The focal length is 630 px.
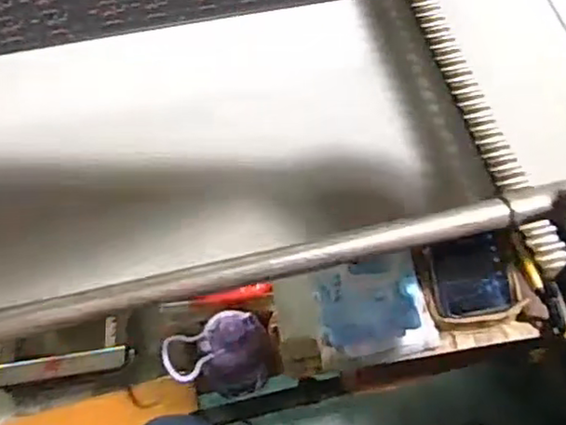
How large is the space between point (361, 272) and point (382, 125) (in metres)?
0.168

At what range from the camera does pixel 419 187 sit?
0.482m

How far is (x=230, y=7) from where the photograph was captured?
0.584 metres

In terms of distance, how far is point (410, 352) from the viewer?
679 mm

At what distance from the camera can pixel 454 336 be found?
2.267 ft

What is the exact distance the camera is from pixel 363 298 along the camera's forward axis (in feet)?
2.088

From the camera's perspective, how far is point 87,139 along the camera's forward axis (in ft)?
1.907

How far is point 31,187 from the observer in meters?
0.543

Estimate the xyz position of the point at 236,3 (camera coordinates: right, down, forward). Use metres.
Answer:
(-0.042, -0.196, 0.577)

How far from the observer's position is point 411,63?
55.6cm

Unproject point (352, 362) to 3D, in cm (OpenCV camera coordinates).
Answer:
(7.6, 15.6, 68.1)

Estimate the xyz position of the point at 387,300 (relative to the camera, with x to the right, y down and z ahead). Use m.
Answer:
(0.106, 0.086, 0.631)

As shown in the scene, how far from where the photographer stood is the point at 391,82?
0.550 metres

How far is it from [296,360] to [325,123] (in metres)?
0.284
